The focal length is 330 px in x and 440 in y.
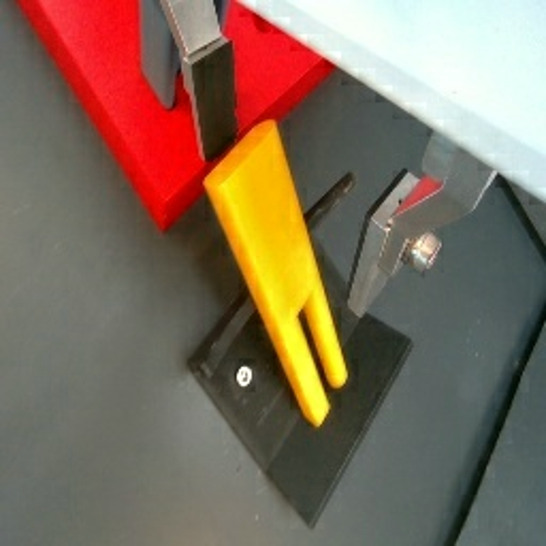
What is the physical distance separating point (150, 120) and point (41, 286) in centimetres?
10.2

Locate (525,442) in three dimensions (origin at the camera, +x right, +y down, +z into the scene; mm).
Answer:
(221, 109, 282)

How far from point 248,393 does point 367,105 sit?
222 mm

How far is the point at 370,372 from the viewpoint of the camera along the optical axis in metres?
0.237

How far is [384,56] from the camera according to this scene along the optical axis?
67 mm

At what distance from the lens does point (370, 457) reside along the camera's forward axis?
25.8 centimetres

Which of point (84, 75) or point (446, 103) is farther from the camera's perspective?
point (84, 75)

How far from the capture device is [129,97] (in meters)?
0.186

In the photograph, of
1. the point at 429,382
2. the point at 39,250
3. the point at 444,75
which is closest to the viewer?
the point at 444,75

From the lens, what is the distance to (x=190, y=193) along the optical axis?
214 millimetres

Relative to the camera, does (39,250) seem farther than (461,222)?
No

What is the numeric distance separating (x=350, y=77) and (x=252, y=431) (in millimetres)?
245

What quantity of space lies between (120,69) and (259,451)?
19.6 cm

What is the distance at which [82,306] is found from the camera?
0.681ft

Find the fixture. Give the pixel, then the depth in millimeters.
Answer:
(297, 427), 232 millimeters

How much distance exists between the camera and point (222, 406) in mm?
220

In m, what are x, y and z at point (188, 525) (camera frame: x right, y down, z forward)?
(-0.049, 0.121, 0.210)

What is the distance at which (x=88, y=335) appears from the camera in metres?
0.206
